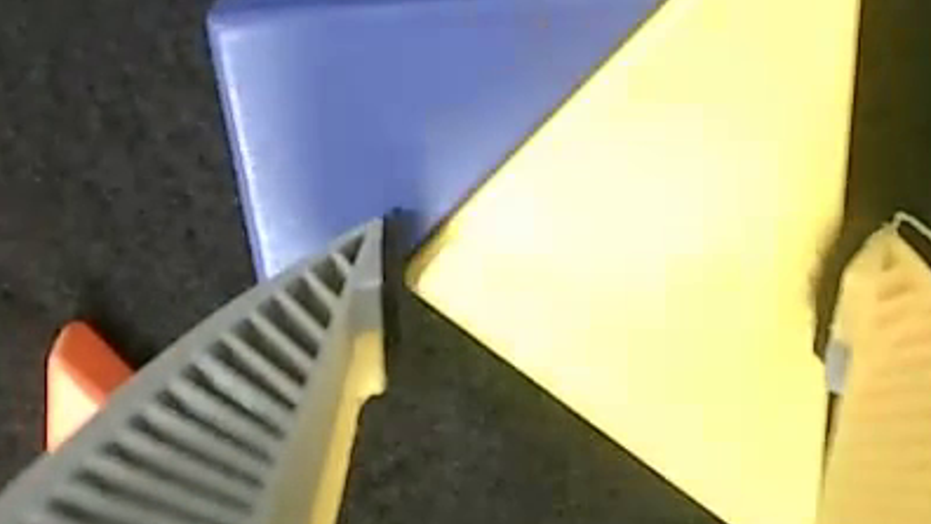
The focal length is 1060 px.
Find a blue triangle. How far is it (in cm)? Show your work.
Pixel: (374, 97)
Edges: (231, 138), (595, 67)
Size in the image = √((595 − 231)² + (138 − 67)²) = 371 px
Actual size ≈ 4.2 cm
Depth = focal length × actual size ÷ size in the image = 1060 × 4.2 ÷ 371 = 12.0 cm
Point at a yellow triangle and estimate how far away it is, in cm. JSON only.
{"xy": [635, 254], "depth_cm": 12.1}
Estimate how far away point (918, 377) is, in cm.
10.1
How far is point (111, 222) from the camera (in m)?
0.132
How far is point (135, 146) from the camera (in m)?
0.128
